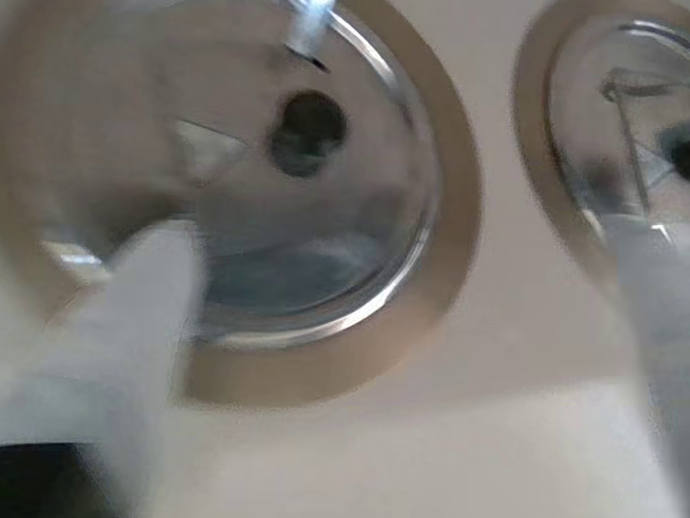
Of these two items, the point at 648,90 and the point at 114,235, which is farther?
the point at 648,90

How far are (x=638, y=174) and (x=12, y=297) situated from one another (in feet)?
1.455

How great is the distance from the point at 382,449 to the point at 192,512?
110 mm

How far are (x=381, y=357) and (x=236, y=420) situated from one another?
0.306 ft

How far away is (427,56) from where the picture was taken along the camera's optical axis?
0.442 meters

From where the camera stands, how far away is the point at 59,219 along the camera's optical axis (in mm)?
330

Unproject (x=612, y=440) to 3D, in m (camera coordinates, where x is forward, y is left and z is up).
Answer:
(0.403, -0.178, -0.121)

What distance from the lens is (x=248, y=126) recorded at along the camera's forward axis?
384mm

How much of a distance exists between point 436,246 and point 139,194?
0.186 m

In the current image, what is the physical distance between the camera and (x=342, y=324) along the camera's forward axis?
1.195ft

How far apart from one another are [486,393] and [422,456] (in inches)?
2.37

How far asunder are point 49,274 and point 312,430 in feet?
0.540

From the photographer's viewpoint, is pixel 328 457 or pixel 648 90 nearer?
pixel 328 457

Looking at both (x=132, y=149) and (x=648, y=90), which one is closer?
(x=132, y=149)

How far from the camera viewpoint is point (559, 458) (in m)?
0.386

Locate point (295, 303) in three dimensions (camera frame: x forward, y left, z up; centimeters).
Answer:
(35.9, 2.9, -2.6)

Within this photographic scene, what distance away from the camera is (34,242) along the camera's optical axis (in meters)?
0.324

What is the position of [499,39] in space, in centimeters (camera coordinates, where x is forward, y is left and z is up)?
(47.4, -11.9, 17.0)

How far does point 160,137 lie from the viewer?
1.187ft

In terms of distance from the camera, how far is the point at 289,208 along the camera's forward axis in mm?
377

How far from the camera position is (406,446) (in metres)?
0.356
